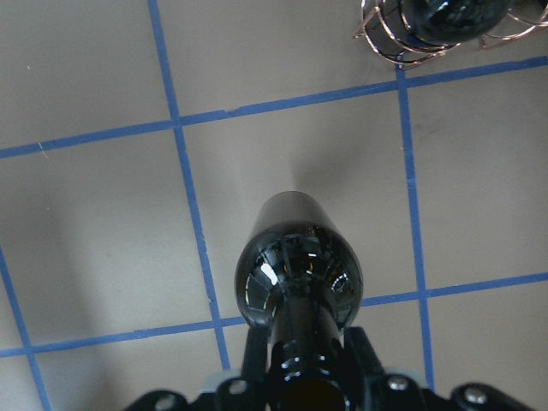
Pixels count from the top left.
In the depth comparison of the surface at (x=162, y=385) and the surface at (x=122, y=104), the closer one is the surface at (x=122, y=104).
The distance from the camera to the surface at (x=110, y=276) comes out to 47cm.
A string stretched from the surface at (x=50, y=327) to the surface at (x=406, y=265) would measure 43cm.
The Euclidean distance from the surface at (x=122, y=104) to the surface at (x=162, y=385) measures 34cm.
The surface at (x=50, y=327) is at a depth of 48cm.
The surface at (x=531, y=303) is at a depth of 46cm.
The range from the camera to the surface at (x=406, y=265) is 46cm.
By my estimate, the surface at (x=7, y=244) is 46cm from the camera.
